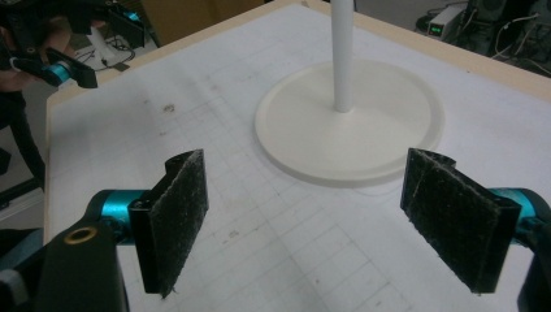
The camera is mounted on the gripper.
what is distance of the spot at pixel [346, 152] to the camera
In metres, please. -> About 0.278 m
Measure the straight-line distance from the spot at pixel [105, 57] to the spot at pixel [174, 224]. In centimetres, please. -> About 228.1 cm
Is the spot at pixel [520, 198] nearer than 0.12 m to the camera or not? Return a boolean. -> True
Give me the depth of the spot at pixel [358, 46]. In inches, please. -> About 17.0 in
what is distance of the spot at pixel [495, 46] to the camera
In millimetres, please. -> About 1300 mm
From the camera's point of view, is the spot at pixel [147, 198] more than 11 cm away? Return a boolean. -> False
